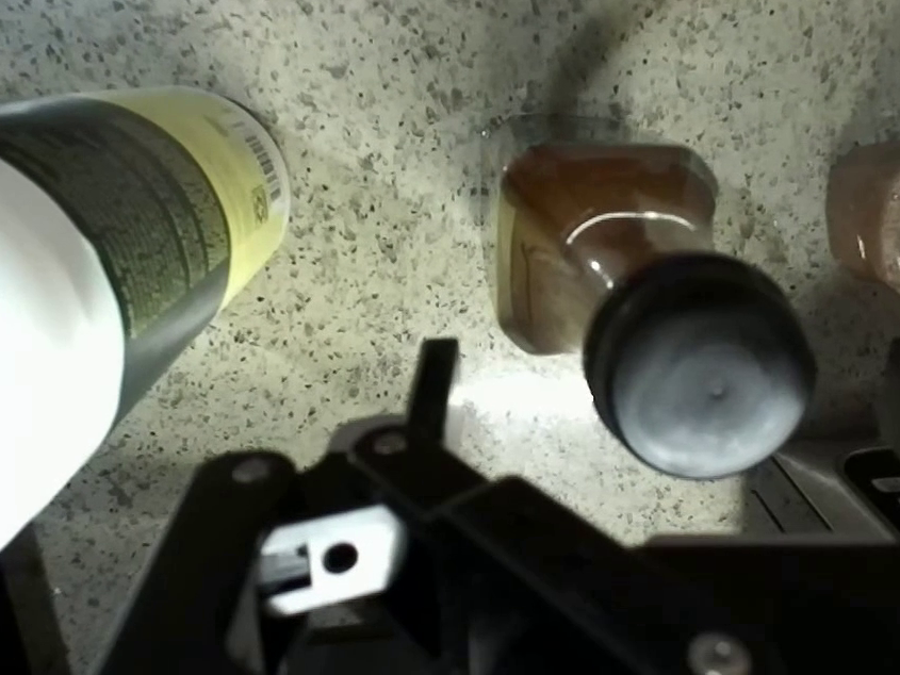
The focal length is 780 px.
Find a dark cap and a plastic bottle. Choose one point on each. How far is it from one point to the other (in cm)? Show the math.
Dark cap: at (699, 362), depth ≈ 14.0 cm
Plastic bottle: at (64, 220), depth ≈ 14.6 cm
Offset across the image ≈ 12.0 cm
Depth offset = 14.6 - 14.0 = 0.6 cm
Total distance = sqrt(offset across the image^2 + depth offset^2) = sqrt(12.0^2 + 0.6^2) = 12.0 cm
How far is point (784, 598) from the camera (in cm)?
8.8
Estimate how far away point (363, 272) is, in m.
0.343
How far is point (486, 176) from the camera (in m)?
0.337
